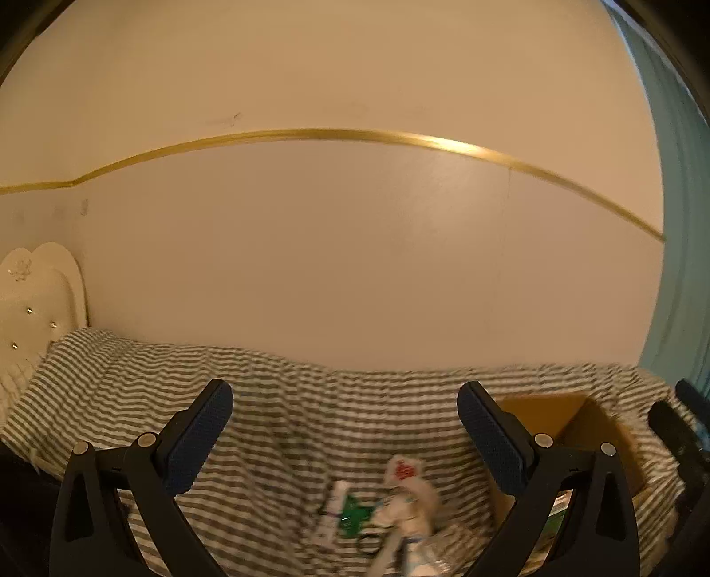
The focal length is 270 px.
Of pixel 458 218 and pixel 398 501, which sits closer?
pixel 398 501

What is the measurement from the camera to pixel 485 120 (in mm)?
407

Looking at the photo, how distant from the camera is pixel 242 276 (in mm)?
540

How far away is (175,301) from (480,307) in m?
0.69

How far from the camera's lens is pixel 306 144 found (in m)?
0.46

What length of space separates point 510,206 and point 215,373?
671mm

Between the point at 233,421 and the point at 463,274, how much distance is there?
0.50m

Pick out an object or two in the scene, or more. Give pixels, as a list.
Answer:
- white headboard [36, 298]
- box [586, 426]

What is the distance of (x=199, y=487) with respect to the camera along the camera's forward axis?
249 mm

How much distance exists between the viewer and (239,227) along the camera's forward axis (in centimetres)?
51.1

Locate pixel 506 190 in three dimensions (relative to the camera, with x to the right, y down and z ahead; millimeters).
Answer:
(324, -227, 443)

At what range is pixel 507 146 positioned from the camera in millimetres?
416

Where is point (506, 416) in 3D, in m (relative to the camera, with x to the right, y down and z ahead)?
(0.058, 0.041, 0.079)

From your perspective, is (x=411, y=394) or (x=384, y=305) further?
(x=384, y=305)

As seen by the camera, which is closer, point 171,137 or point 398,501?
point 398,501

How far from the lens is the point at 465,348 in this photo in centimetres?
54.1

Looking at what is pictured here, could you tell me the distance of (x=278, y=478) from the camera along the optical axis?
0.33 meters

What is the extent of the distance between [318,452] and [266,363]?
20.7 cm
